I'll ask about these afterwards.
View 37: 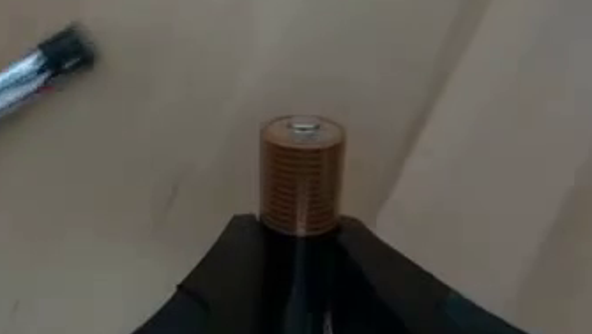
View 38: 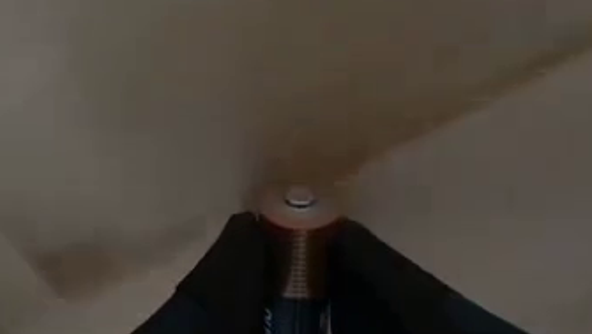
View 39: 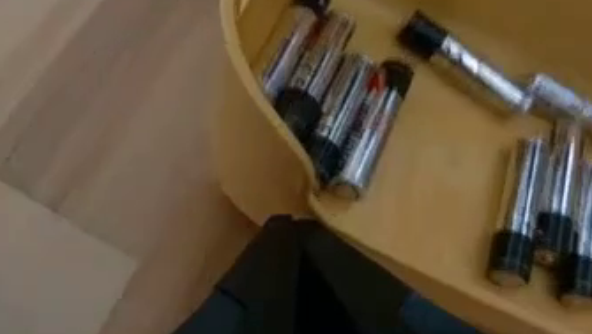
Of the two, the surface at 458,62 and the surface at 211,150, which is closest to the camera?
the surface at 211,150
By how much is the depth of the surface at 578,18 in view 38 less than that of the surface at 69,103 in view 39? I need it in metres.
0.043 m
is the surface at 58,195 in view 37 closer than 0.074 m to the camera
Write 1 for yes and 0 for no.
0
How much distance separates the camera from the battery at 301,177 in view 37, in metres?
about 0.091 m
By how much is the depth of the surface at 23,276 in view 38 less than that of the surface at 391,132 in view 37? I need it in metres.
0.025 m
